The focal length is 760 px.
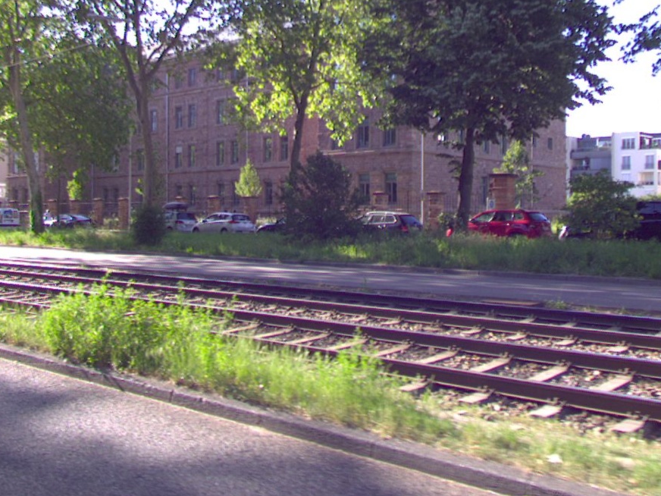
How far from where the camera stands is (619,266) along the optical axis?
59.4 feet

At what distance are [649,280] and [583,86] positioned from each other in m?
12.9

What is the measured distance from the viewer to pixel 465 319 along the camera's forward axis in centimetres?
1181

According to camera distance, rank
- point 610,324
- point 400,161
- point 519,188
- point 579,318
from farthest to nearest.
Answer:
point 400,161 → point 519,188 → point 579,318 → point 610,324

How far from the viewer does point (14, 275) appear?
72.3 feet

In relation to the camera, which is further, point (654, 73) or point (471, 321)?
point (654, 73)

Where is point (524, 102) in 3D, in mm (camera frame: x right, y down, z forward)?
(6216, -4507, 23655)

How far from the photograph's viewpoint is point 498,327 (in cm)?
1128

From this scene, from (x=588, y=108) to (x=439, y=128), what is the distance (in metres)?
6.62

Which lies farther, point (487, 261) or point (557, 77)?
point (557, 77)

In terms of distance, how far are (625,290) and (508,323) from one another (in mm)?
7013

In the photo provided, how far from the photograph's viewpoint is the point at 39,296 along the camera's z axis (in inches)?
584

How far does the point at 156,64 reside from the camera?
1369 inches

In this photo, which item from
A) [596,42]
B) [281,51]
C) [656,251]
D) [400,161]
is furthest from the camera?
[400,161]

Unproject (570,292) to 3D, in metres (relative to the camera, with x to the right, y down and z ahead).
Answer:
(5.21, 0.93, 16.34)

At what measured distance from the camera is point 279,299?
14736 mm

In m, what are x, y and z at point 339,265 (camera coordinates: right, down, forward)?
(0.33, 0.53, 24.23)

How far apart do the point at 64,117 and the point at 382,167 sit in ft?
66.7

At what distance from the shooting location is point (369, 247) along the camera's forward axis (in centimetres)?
2565

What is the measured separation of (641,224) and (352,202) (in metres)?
11.1

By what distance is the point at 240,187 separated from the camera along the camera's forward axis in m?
68.2

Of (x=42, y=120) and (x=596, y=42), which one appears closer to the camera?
(x=596, y=42)

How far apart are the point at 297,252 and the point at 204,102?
46.6m
